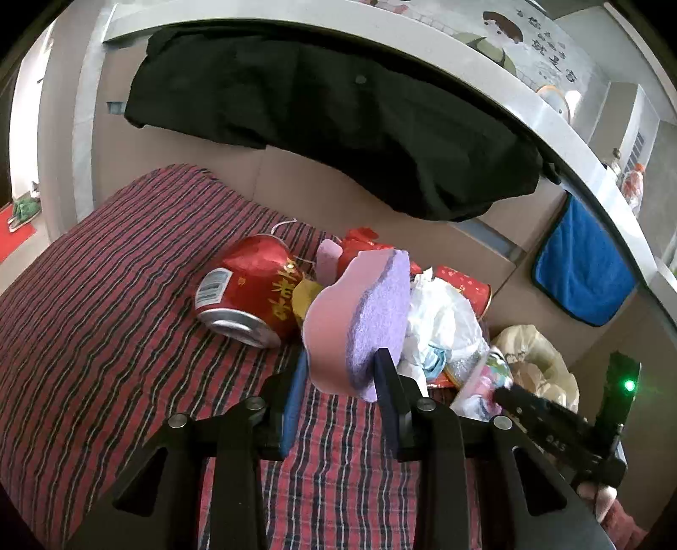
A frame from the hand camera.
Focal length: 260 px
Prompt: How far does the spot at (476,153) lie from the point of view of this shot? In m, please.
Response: 0.257 m.

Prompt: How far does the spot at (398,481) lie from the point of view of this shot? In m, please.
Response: 0.154 m.

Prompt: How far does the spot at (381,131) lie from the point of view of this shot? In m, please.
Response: 0.252 m.

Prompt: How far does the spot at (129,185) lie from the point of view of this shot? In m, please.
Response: 0.265 m.

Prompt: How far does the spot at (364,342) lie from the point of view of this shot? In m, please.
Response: 0.118 m.

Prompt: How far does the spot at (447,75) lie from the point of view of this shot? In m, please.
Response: 0.218 m.

